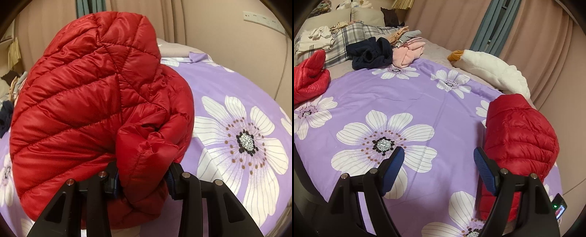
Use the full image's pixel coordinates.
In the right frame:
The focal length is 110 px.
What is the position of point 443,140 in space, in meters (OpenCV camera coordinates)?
(0.007, 0.054, 0.286)

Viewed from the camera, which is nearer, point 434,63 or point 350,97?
point 350,97

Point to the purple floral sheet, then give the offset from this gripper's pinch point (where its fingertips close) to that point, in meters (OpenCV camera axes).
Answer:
(403,95), offset (-0.130, -0.122, 0.246)

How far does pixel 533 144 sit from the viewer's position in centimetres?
15.3

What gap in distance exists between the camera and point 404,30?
20.09 inches

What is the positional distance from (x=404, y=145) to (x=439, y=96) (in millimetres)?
265

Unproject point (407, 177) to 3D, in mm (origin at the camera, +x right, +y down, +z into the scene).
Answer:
(-63, 111, 187)

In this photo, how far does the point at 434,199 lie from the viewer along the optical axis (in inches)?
6.69

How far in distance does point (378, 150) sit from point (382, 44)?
53.8 centimetres

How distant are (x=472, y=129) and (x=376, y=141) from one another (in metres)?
0.29

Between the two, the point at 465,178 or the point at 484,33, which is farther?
the point at 484,33

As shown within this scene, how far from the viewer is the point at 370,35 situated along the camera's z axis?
58.3 centimetres

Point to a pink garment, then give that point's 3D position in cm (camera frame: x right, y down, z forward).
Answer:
[409,54], at (-18.2, -38.2, 55.7)

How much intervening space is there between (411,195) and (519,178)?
177 millimetres

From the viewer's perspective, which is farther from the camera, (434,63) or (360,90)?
(434,63)

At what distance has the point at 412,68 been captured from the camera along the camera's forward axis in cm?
58.9

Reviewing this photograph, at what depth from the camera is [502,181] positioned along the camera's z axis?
0.202 feet

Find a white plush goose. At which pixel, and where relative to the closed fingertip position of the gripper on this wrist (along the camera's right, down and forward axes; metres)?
[491,73], offset (0.293, -0.302, 0.429)

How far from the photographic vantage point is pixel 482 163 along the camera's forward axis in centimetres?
8.9

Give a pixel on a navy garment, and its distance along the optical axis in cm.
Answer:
[372, 54], 41.4 cm

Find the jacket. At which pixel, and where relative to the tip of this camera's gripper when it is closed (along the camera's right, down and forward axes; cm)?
(518, 135), offset (15.0, -0.5, 4.5)

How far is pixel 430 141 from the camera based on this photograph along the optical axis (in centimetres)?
27.1
